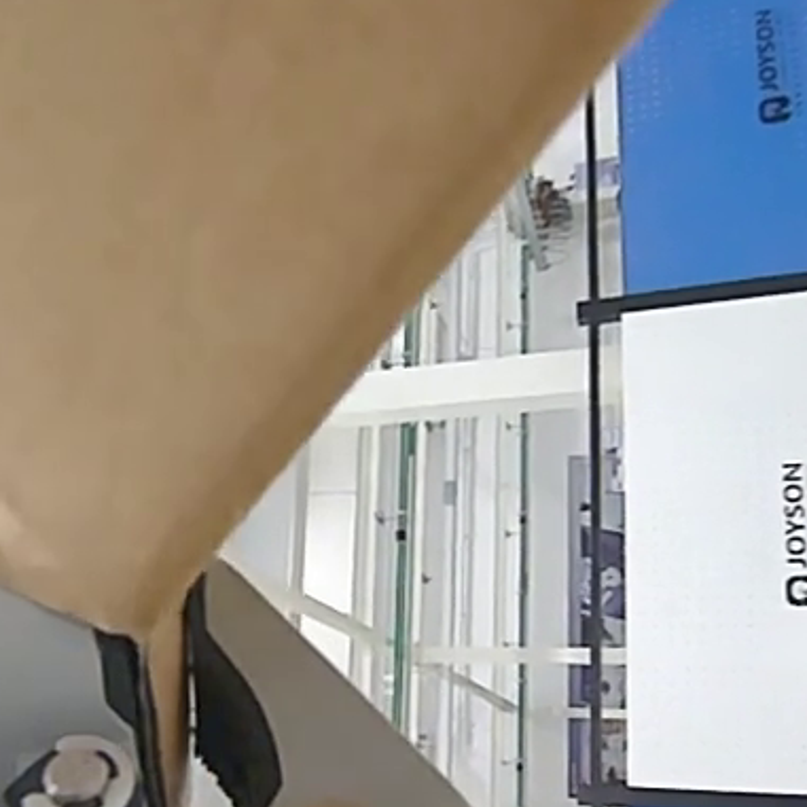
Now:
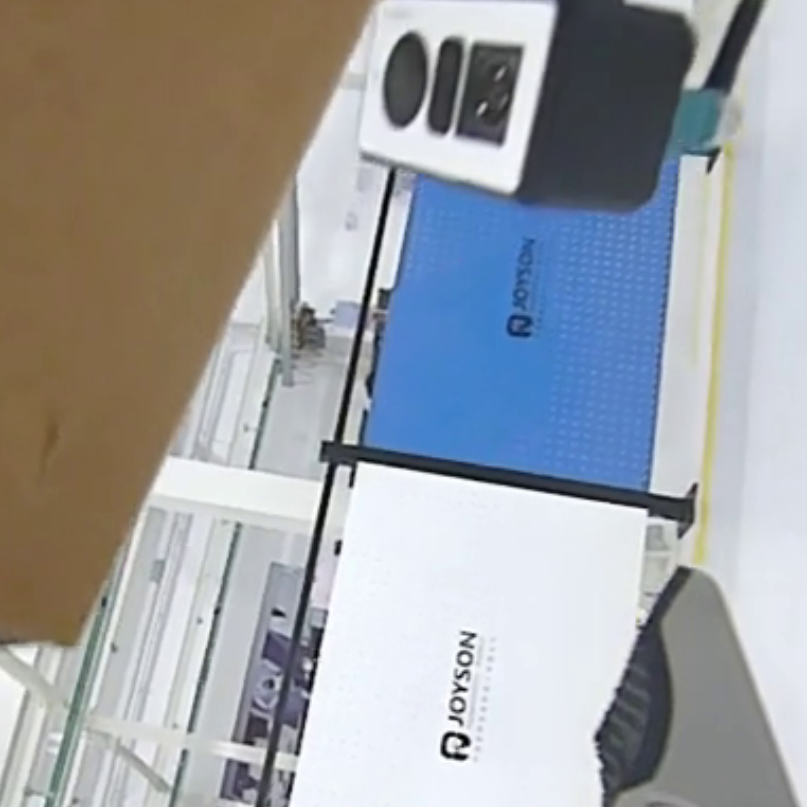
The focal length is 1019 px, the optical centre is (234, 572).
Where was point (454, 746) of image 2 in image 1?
[802, 591]
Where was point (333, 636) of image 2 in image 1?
[635, 507]
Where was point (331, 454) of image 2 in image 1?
[589, 313]
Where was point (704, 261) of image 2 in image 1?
out of view
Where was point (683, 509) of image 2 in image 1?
out of view
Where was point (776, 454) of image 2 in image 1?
out of view
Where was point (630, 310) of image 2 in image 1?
out of view
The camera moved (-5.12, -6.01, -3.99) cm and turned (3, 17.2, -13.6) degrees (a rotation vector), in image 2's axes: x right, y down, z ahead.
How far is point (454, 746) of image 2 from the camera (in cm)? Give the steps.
In image 1: (802, 591)
Lens distortion: too large to triangulate
Depth: about 281.1 cm
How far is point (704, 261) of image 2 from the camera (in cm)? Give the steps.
In image 1: out of view, so can't triangulate
Depth: about 323.4 cm
